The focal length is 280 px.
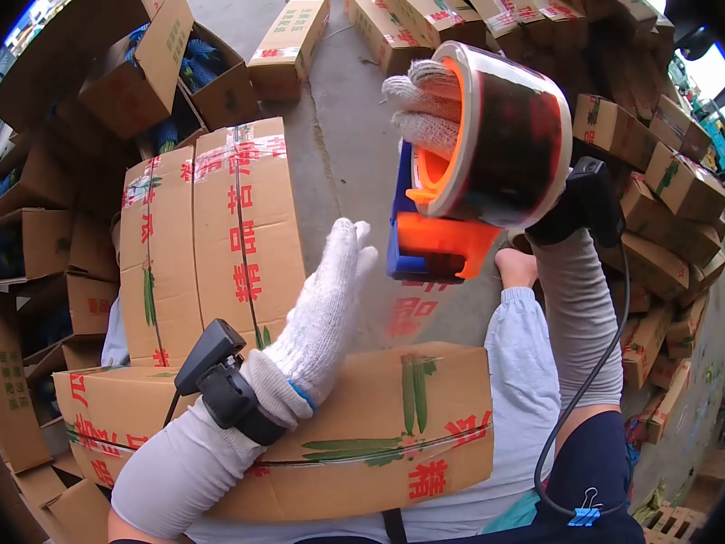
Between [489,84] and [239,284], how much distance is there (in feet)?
1.149

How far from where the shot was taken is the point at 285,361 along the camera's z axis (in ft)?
0.553

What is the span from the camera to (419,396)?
8.82 inches

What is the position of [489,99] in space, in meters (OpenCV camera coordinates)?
(0.044, -0.060, 0.075)

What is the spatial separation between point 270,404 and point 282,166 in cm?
33.4

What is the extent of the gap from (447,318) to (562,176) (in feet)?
1.916

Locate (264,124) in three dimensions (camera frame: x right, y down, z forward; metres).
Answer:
(-0.156, -0.238, 0.382)

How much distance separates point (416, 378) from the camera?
0.750 feet

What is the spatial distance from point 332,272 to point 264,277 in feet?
0.657

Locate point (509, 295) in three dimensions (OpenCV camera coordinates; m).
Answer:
(0.343, 0.052, 0.584)

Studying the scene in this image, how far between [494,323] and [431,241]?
19.54 inches

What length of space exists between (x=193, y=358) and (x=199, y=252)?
210 millimetres

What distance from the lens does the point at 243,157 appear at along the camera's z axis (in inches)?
14.58

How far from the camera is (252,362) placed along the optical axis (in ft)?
0.543

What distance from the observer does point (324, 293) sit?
6.80 inches

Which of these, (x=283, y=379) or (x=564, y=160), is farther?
(x=283, y=379)

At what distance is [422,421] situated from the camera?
0.716 ft

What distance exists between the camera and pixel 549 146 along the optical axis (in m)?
0.081

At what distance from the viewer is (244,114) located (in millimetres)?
599
